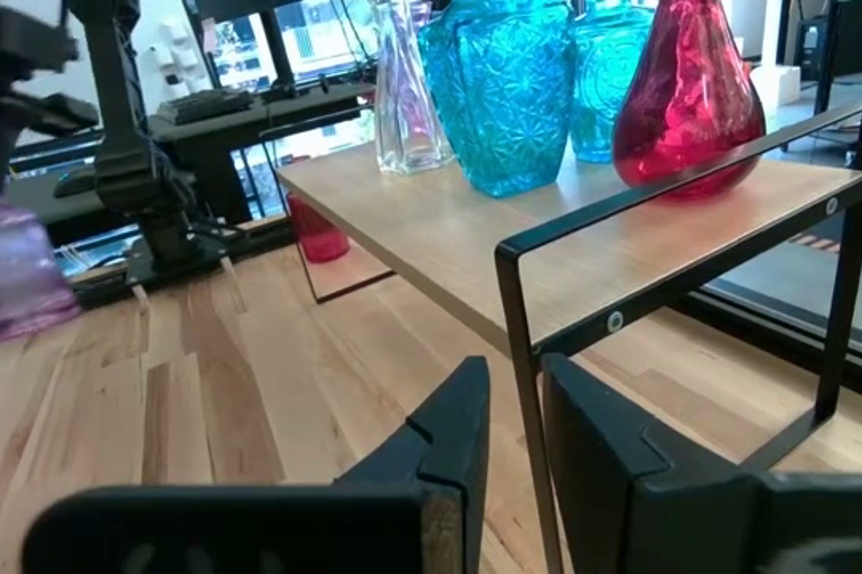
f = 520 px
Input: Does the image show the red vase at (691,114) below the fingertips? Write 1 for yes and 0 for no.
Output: 0.
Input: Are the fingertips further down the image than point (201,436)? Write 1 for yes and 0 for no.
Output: 0.
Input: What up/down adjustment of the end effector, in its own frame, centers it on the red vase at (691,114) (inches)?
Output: Up 1.9 inches.
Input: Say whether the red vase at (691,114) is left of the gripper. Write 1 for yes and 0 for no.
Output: 0
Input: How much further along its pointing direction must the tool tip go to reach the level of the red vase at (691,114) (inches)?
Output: ~5.7 inches.
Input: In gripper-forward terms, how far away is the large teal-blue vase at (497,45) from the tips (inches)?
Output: ~7.3 inches.
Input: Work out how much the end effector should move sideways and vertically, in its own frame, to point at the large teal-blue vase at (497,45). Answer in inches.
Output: Right 0.2 inches; up 3.1 inches.
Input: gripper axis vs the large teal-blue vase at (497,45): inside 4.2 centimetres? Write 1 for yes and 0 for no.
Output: 0
